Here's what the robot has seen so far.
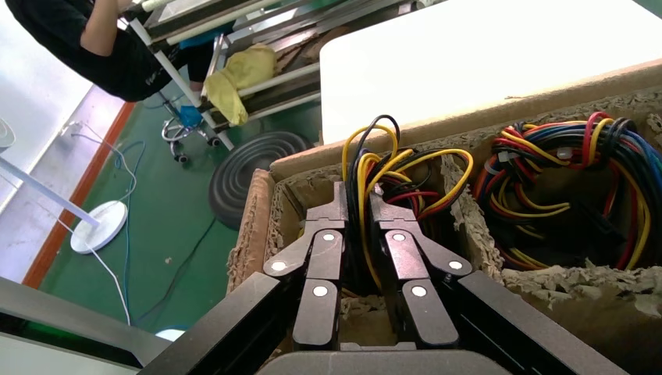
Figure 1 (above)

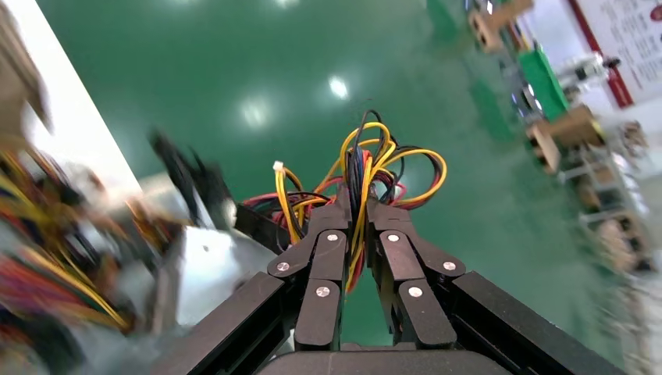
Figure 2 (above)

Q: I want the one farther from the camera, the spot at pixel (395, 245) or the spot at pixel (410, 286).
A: the spot at pixel (395, 245)
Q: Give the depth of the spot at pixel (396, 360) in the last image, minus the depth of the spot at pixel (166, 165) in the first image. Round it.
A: -7 ft
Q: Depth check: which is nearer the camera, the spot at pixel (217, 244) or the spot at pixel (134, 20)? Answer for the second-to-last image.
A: the spot at pixel (134, 20)
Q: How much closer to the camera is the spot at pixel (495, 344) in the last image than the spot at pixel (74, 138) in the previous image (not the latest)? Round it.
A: 7 ft
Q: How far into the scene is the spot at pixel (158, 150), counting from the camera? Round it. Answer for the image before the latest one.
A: 8 ft
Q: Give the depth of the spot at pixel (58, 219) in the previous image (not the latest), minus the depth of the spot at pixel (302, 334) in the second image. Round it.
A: 6 ft
